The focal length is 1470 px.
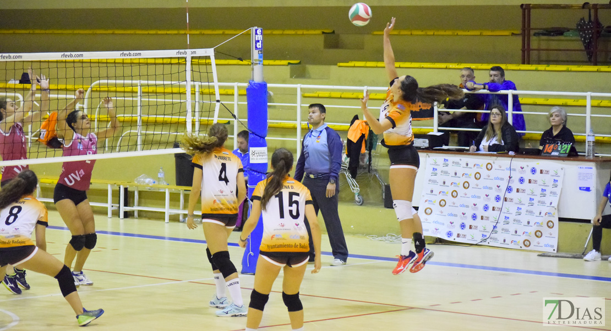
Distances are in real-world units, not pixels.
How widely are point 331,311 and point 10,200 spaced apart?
10.3 feet

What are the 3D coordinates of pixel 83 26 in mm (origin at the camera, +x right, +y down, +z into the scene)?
(-5777, -3601, 38156)

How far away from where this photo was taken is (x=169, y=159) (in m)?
27.9

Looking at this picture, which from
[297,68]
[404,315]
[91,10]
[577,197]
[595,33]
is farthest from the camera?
[91,10]

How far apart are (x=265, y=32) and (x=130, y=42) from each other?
13.1 ft

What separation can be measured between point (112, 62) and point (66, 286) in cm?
1789

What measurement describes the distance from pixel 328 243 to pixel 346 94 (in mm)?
5537

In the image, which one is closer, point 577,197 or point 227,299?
point 227,299

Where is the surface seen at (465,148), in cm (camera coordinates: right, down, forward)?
(242, -26, 2220)

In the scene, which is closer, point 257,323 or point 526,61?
point 257,323

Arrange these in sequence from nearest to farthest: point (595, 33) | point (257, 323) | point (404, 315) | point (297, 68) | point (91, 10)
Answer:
point (257, 323), point (404, 315), point (595, 33), point (297, 68), point (91, 10)

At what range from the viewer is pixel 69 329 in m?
12.0

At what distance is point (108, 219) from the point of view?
27078 mm

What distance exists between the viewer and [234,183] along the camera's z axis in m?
13.2

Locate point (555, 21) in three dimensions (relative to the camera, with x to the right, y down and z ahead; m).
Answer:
(4.89, -2.81, 28.73)

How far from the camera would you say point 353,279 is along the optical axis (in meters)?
16.7

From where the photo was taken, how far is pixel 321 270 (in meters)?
17.8

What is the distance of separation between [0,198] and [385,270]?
704 centimetres

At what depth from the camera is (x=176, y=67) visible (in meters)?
31.4

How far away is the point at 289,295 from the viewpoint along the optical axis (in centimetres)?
1040

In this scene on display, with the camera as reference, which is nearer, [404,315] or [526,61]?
[404,315]

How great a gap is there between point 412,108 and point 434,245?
825 centimetres

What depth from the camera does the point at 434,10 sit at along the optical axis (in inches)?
1235
